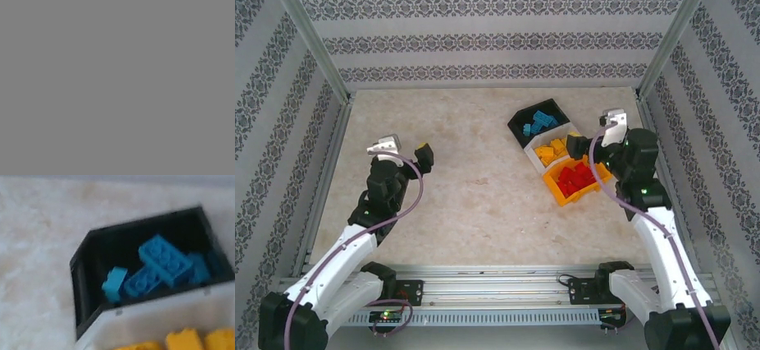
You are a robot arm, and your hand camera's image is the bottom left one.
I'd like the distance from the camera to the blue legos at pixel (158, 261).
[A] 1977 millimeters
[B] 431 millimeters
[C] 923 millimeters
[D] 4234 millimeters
B
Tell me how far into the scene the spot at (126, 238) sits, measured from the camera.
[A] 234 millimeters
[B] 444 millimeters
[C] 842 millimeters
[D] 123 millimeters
B
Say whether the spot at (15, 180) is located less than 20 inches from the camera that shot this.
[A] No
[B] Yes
A
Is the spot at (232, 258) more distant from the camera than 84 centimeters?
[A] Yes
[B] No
B
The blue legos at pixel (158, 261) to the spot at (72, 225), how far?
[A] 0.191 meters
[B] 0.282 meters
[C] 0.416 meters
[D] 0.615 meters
A
